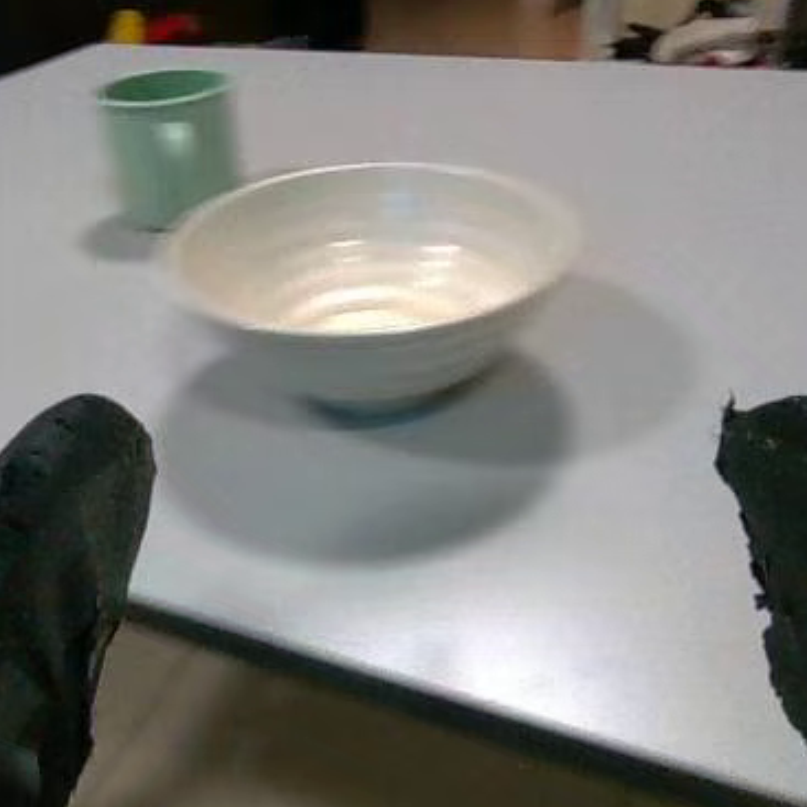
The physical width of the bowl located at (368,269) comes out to 13.8 cm.
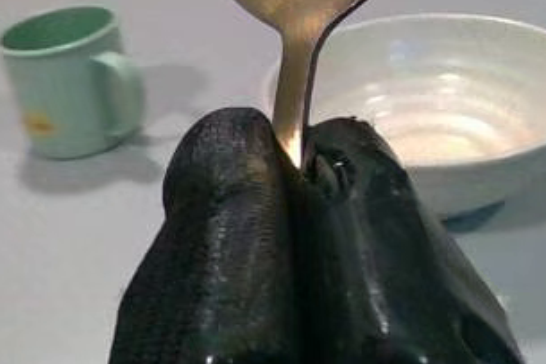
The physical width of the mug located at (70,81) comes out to 7.4 cm.
